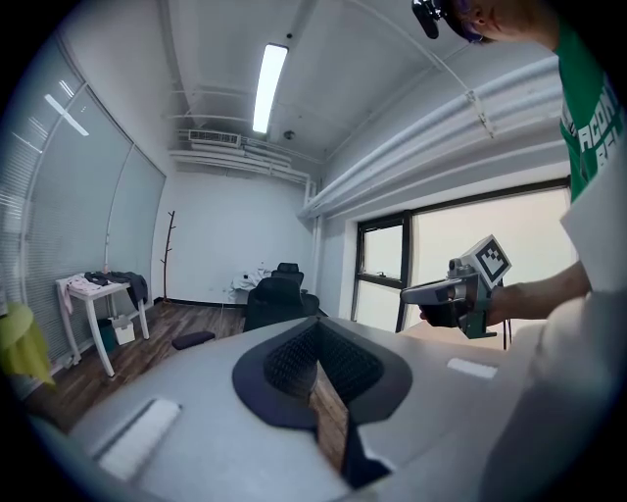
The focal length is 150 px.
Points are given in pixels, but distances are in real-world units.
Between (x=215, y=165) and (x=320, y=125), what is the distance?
2076mm

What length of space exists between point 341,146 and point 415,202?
1.797 meters

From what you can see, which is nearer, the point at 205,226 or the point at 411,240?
the point at 411,240

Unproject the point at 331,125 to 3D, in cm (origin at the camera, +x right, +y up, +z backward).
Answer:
(26.6, 199.2, -205.5)

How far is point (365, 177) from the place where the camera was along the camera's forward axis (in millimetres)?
1437

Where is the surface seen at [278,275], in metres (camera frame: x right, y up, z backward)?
(-0.592, -0.469, -2.315)

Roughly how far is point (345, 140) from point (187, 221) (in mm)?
3267

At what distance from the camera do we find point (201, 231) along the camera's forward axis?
2.416 metres

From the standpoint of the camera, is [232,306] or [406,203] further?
[232,306]

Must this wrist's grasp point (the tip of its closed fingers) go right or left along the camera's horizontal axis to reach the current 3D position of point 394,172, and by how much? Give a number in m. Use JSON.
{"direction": "right", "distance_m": 0.726}

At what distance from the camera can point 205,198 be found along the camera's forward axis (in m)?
2.459

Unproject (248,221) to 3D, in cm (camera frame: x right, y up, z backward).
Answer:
(-133.5, 49.4, -277.2)

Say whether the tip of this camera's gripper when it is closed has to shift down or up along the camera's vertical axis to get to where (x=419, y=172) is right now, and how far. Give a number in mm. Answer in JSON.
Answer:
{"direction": "up", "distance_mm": 773}

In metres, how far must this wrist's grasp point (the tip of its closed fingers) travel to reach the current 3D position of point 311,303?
0.910

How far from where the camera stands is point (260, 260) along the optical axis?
282.2 centimetres

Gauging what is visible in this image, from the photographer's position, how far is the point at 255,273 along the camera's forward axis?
7.712 feet

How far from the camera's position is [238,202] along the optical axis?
2716 mm

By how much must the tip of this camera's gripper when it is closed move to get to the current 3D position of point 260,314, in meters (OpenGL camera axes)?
(-0.390, -0.419, -0.824)

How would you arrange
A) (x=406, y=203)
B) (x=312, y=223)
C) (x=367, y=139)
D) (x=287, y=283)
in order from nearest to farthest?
(x=287, y=283)
(x=406, y=203)
(x=367, y=139)
(x=312, y=223)

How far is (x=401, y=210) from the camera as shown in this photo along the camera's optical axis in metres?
1.641

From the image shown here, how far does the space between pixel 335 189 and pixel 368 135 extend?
3.459ft

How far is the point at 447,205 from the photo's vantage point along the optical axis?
1.171 m

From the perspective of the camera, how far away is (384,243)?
202.3cm

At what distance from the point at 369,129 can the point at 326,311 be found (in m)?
3.092

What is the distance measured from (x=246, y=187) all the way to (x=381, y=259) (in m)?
2.869

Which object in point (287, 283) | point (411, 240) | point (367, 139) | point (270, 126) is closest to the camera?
point (287, 283)

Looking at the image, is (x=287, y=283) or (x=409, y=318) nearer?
(x=287, y=283)
